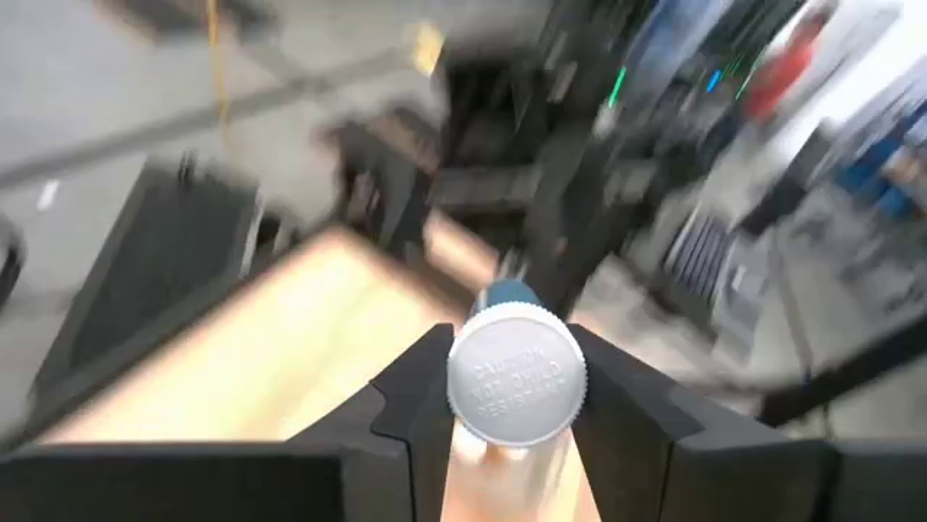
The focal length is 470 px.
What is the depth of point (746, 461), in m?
0.046
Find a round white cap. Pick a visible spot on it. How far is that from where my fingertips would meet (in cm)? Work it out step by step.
Where the fingertips would meet: at (510, 347), depth ≈ 11.0 cm
Round white cap: at (516, 364), depth ≈ 8.7 cm
Ahead = object depth - fingertip depth = 8.7 - 11.0 = -2.3 cm
Right of the fingertips ≈ -0.1 cm
Down from the fingertips ≈ -0.1 cm
Distance = √(ahead² + right² + down²) = √((-2.3)² + (-0.1)² + (-0.1)²) = 2.3 cm
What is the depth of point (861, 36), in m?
4.160
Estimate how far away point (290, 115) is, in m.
2.438
